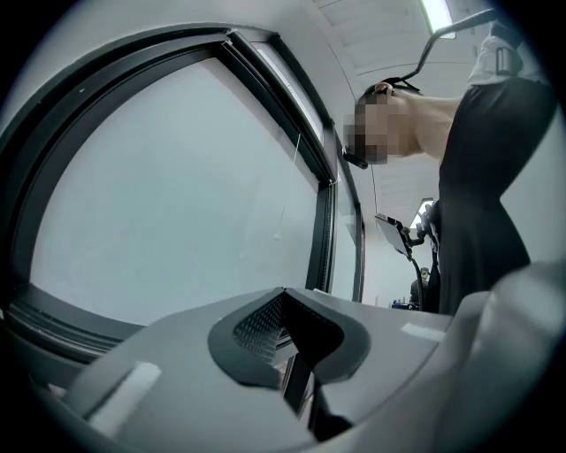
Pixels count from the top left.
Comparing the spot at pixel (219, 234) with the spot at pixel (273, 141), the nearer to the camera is the spot at pixel (219, 234).
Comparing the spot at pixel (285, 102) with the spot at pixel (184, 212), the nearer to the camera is the spot at pixel (184, 212).
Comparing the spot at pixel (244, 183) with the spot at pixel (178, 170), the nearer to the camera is the spot at pixel (178, 170).
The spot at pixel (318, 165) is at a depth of 540 millimetres.
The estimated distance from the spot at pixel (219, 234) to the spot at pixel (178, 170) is 160 millimetres.
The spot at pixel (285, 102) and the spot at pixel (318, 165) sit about 283 millimetres from each other.
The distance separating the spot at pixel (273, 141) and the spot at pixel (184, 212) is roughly 354 millimetres.
